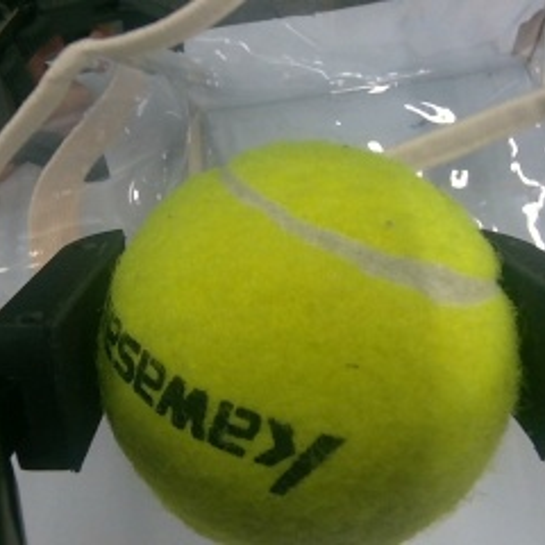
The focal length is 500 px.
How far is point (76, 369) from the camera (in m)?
0.08
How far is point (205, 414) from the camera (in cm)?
6.8
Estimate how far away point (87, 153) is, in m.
0.21
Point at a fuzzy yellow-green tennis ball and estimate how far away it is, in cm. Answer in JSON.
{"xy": [305, 341], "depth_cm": 6.7}
